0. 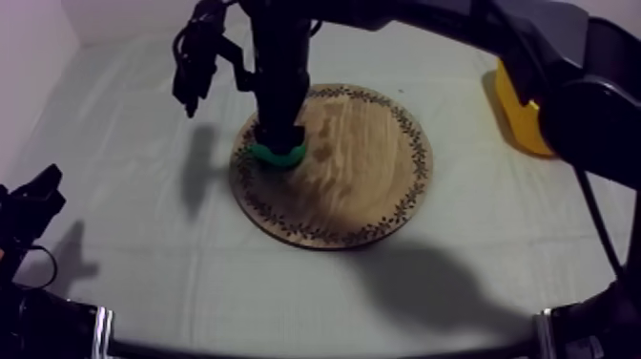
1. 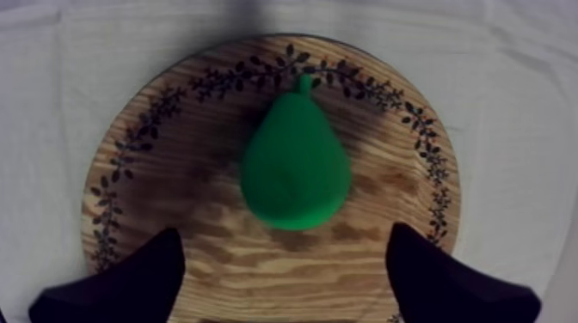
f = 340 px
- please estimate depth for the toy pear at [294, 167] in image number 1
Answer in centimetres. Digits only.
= 17.2
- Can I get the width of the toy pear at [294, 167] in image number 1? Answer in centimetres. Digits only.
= 5.9
